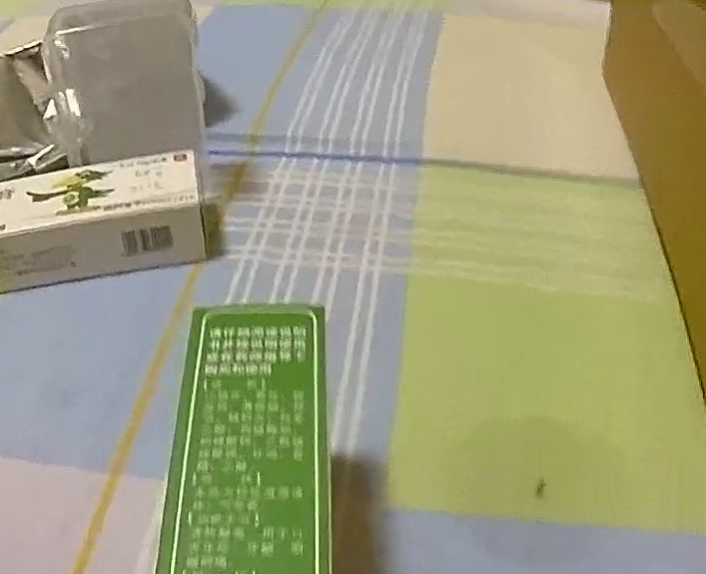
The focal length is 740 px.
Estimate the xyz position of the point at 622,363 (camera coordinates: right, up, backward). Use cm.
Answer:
(8.7, -2.2, -23.1)

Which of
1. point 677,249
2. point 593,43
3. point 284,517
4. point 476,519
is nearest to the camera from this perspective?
point 284,517

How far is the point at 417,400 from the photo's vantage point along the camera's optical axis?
0.713 ft

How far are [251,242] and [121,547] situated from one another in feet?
0.425

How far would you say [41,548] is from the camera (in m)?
0.176

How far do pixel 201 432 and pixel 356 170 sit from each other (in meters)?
0.202

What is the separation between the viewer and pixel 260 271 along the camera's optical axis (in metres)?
0.261

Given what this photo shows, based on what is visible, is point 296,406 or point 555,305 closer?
point 296,406

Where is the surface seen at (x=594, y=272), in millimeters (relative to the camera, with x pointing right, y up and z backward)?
(88, 8, -265)

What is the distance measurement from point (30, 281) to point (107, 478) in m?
0.096

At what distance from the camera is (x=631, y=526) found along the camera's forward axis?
0.185 metres

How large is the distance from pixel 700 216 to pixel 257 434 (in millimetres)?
179

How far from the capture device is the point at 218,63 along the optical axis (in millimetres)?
388

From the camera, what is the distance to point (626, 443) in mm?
206

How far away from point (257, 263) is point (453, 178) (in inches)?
3.67

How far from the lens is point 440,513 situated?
7.40 inches

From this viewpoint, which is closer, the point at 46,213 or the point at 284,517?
the point at 284,517

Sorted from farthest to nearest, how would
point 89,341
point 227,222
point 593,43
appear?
point 593,43 > point 227,222 > point 89,341

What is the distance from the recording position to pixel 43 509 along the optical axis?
18.6cm

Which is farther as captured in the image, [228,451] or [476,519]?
[476,519]

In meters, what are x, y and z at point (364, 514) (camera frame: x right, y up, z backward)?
(0.004, -0.059, -0.188)

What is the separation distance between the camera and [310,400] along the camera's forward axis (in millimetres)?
130

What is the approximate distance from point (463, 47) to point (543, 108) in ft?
0.242
